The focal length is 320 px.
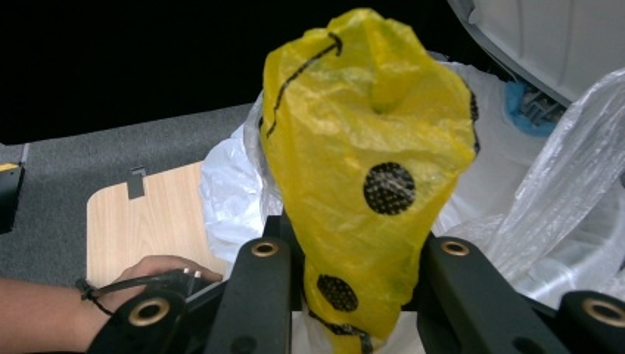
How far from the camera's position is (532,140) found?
21.6cm

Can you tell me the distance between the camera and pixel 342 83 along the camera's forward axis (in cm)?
6.3

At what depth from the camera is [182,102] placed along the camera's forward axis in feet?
4.067

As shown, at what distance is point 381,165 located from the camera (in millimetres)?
63

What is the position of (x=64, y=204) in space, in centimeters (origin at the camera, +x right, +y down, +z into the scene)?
(-92.8, 10.3, 118.9)

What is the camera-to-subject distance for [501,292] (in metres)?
0.061

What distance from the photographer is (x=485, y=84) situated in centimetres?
24.4

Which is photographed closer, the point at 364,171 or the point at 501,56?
the point at 364,171

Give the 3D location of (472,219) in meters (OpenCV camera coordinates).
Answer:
(0.149, 0.039, 0.296)

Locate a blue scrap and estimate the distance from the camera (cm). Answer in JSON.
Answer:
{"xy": [526, 103], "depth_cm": 22.5}

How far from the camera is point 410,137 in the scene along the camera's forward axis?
63mm

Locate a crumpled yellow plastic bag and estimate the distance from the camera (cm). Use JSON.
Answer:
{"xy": [369, 168], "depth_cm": 6.3}

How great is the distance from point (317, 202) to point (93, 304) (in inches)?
13.55

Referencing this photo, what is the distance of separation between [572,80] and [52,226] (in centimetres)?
145.1

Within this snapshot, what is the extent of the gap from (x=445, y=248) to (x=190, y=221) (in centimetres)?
41.8

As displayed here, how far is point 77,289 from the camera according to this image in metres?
0.330

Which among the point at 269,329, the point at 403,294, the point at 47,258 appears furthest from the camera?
the point at 47,258

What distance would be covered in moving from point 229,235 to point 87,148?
149.5cm
